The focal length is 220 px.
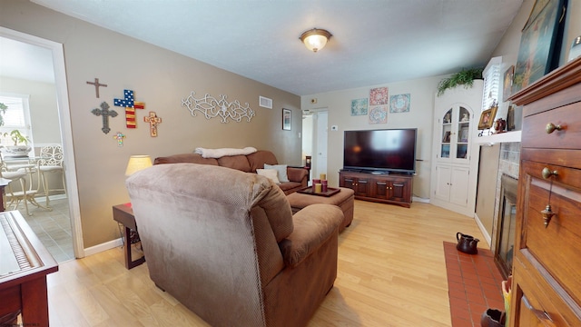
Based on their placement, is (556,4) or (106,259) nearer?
(556,4)

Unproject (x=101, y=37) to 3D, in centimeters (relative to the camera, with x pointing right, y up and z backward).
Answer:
(-198, 131, -229)

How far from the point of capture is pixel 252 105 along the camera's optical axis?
4258 mm

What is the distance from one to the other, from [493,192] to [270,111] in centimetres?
382

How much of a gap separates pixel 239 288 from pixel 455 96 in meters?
4.23

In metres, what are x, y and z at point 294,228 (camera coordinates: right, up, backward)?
(0.02, -0.37, -1.25)

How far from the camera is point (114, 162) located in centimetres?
243

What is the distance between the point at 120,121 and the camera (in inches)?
96.9

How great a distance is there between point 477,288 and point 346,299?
1.07 m

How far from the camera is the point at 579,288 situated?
1.60 feet

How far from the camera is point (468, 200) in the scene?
11.3 ft

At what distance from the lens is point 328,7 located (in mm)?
2014

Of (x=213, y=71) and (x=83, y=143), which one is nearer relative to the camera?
(x=83, y=143)

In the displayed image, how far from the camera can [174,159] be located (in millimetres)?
2766

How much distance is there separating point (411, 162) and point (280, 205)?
3.77 m

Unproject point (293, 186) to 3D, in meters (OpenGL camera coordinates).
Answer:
(0.05, -0.39, -3.68)

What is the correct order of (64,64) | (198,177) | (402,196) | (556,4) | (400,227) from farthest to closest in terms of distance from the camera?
(402,196), (400,227), (64,64), (556,4), (198,177)

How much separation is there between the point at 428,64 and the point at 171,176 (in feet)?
13.0

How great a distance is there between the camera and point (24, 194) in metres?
3.32

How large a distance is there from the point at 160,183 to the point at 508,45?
11.7 ft

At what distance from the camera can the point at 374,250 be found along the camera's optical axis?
2.35 m

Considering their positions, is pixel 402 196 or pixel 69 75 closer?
pixel 69 75

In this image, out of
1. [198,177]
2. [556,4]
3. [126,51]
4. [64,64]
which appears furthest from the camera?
[126,51]
